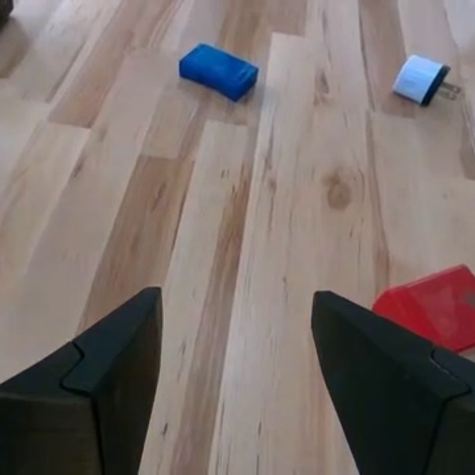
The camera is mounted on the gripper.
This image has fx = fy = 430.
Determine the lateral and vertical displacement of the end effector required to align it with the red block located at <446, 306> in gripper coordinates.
The sideways and vertical offset from the gripper's axis to the red block located at <446, 306> is 0.126 metres to the right and 0.059 metres down.
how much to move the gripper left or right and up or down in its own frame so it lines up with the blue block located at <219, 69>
You'd move 0.006 metres to the right and 0.069 metres up.
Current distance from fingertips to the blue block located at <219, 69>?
Estimated at 0.303 metres.
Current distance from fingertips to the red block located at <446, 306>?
Estimated at 0.179 metres.
